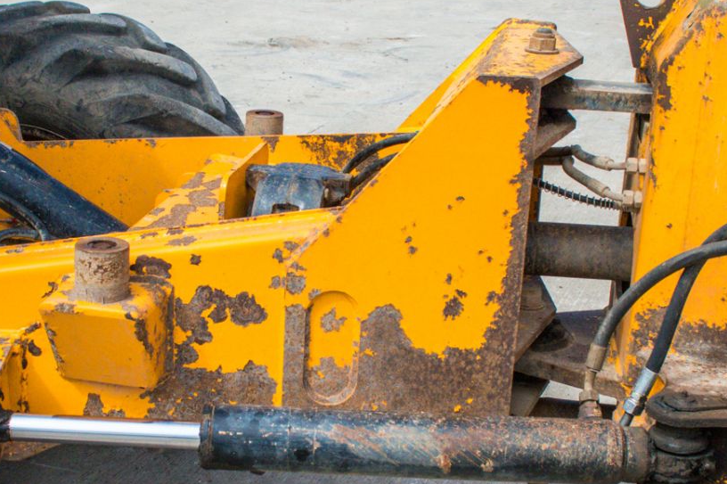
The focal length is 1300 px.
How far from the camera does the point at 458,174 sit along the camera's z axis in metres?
2.34

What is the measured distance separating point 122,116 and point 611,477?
7.45 ft

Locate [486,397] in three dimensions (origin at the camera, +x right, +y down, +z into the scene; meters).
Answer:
(0.23, 0.29, 2.42)

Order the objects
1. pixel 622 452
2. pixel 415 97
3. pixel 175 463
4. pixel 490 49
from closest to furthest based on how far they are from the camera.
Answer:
1. pixel 622 452
2. pixel 490 49
3. pixel 175 463
4. pixel 415 97

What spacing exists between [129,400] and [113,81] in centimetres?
178

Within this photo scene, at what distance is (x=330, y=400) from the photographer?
246cm

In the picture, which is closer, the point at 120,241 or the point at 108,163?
the point at 120,241

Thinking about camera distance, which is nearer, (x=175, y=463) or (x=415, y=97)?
(x=175, y=463)

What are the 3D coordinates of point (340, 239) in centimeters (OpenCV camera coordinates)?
(-4, 0, 238)

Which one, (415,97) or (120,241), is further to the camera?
(415,97)

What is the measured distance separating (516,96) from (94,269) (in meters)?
0.82

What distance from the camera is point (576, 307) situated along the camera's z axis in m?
4.71

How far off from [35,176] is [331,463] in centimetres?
122

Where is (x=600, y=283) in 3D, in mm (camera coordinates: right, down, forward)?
(927, 161, 5098)

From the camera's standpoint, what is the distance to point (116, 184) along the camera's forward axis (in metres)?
3.64

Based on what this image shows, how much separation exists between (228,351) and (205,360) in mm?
49

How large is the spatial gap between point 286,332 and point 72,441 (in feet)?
1.44

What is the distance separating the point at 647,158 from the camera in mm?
2394

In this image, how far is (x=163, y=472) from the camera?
3499 mm

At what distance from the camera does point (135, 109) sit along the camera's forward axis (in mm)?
3985

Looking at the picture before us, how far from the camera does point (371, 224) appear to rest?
2.37 m

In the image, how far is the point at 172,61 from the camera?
4.18 m

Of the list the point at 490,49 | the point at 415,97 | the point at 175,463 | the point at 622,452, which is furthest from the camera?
the point at 415,97
